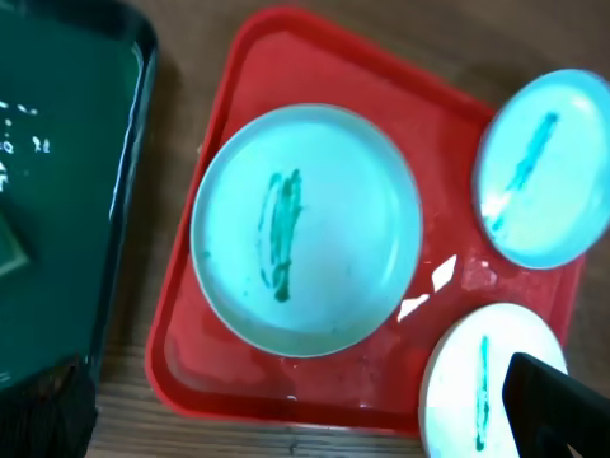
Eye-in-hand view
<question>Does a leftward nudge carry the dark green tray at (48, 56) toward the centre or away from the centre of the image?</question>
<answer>Away from the centre</answer>
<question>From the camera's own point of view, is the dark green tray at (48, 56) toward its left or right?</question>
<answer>Left</answer>
